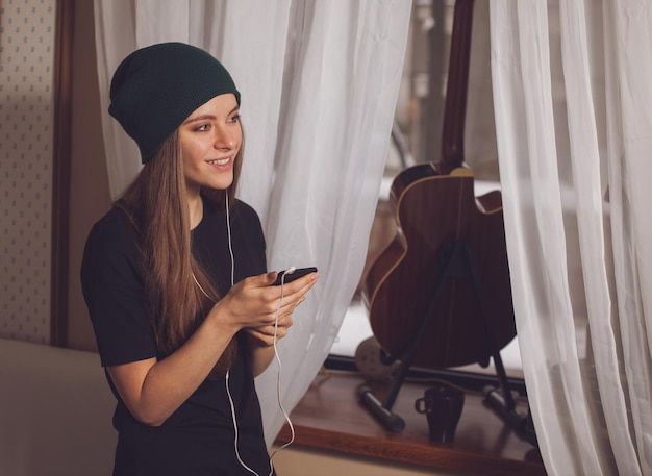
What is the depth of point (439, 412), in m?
1.710
